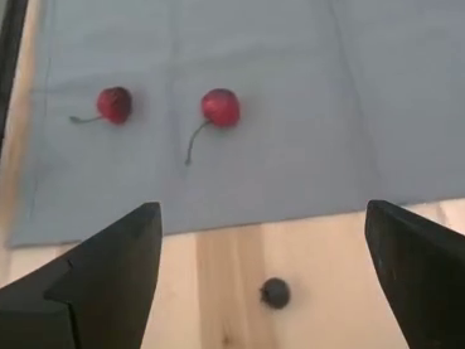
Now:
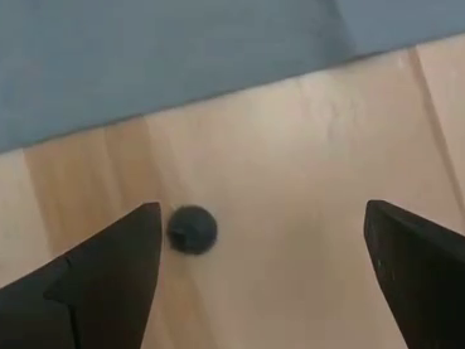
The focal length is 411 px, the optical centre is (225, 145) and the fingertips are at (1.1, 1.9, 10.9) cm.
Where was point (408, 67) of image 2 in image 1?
[435, 214]
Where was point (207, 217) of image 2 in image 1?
[285, 285]
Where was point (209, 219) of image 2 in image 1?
[286, 287]
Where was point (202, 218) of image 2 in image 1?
[281, 285]
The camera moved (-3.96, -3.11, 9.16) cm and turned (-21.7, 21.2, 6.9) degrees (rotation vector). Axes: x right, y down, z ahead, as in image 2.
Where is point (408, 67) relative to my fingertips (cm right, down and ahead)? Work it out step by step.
In image 1: (435, 214)
Lens distortion: small
With the camera's turn undone = (435, 214) rotated by (21.7, -21.2, -6.9) degrees = (265, 41)
Parallax in x = 265 - 408 = -143 px
Pixels from centre = 265 - 225 = 40 px
Depth = (focal length · move right - pixels from centre · move ahead) / parallax = (411 · (-3.96) - 40 · 9.16) / (-143) = (-1627.56 - 366.4) / (-143) = -1993.96 / (-143) = 13.9 cm
Right of the camera = (x - centre x) · depth / focal length = (408 - 225) · 13.9 / 411 = 6.2 cm
Down from the camera = (y - centre y) · depth / focal length = (67 - 145) · 13.9 / 411 = -2.6 cm
From the fingertips = (right, down, depth) - fingertips = (6.2, -2.6, 13.9) - (1.1, 1.9, 10.9) = (5.1, -4.5, 3.0) cm
Between the fingers? no
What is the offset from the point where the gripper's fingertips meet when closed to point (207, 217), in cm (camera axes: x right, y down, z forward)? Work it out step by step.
In image 1: (285, 285)
Lens distortion: small
With the camera's turn undone = (285, 285) rotated by (21.7, -21.2, -6.9) degrees = (137, 125)
Parallax in y = 125 - 217 = -92 px
Pixels from centre = 125 - 145 = -20 px
Depth = (focal length · move down - pixels from centre · move ahead) / parallax = (411 · (-3.11) - (-20) · 9.16) / (-92) = (-1278.21 - (-183.2)) / (-92) = -1095.01 / (-92) = 11.9 cm
Right of the camera = (x - centre x) · depth / focal length = (207 - 225) · 11.9 / 411 = -0.5 cm
Down from the camera = (y - centre y) · depth / focal length = (217 - 145) · 11.9 / 411 = 2.1 cm
From the fingertips = (right, down, depth) - fingertips = (-0.5, 2.1, 11.9) - (1.1, 1.9, 10.9) = (-1.6, 0.2, 1.0) cm
Between the fingers? maybe
